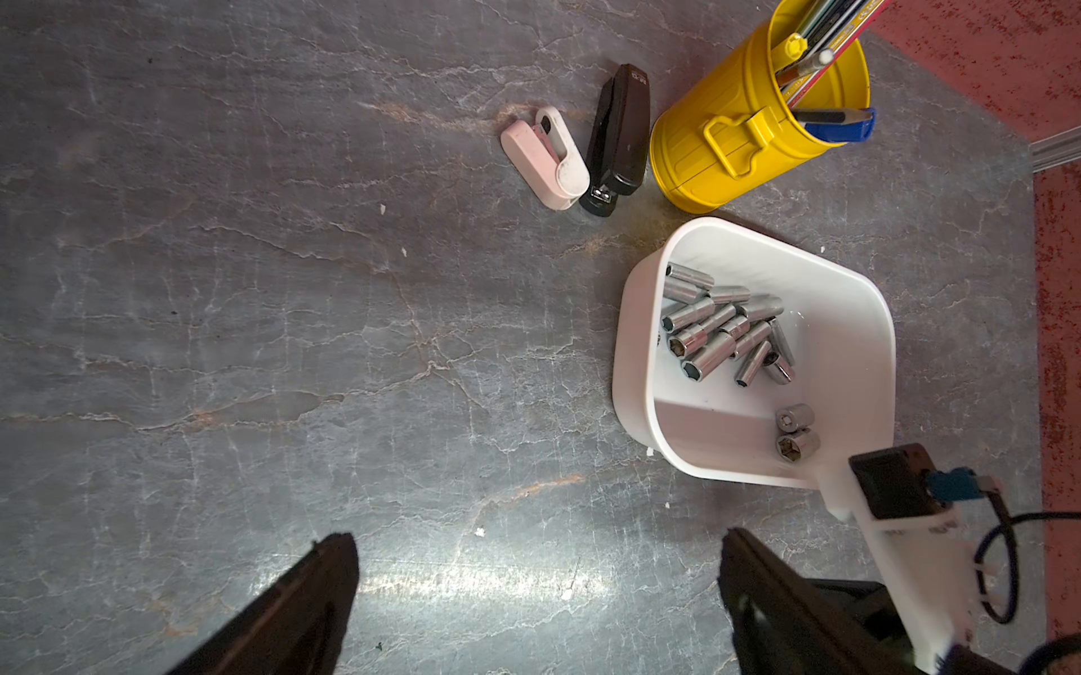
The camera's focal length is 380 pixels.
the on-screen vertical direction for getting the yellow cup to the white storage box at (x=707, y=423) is down
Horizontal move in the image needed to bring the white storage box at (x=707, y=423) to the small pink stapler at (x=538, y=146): left.
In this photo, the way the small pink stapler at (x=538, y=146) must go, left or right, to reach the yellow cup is right.
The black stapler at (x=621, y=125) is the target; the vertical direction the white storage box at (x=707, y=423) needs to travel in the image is up.
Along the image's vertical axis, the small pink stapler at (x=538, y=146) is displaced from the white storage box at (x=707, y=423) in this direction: up.
